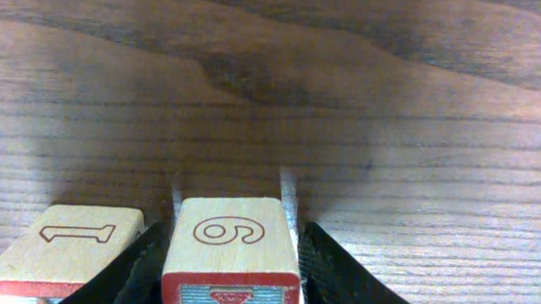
**Question:** How much distance separates the camera from the block @ x=231, y=264, in mm?
**Answer:** 70

